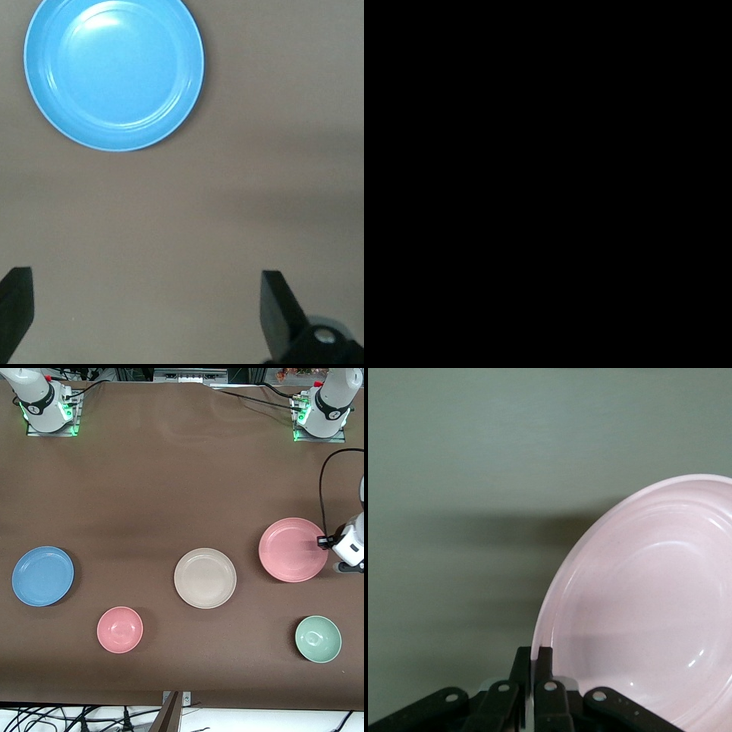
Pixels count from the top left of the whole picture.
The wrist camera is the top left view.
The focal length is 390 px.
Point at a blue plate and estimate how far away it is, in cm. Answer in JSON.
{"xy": [114, 59], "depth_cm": 44.2}
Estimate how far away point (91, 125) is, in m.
0.457
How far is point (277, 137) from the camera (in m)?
0.461
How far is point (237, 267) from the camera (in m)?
0.502
